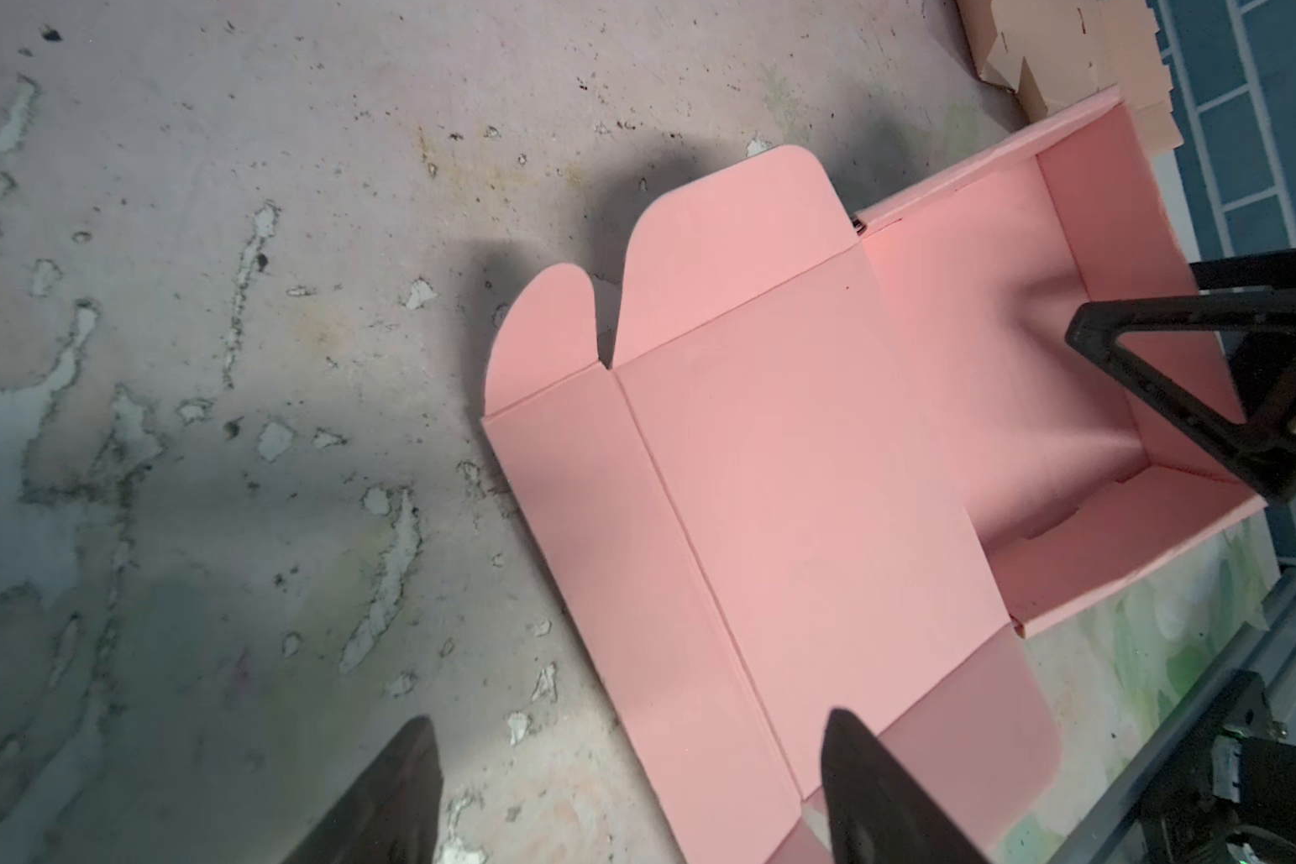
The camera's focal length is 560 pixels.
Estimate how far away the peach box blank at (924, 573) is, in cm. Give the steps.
Physical size ≈ 22.0 cm
Edges: (761, 154), (1019, 815)
Size in pixels = √((1019 − 761)² + (815 − 154)²) = 710 px
Distance = focal length × physical size / size in pixels = 560 × 22.0 / 710 = 17.4 cm
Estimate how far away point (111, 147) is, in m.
0.123
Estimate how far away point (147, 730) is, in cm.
11.2
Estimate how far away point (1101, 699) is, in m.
0.304
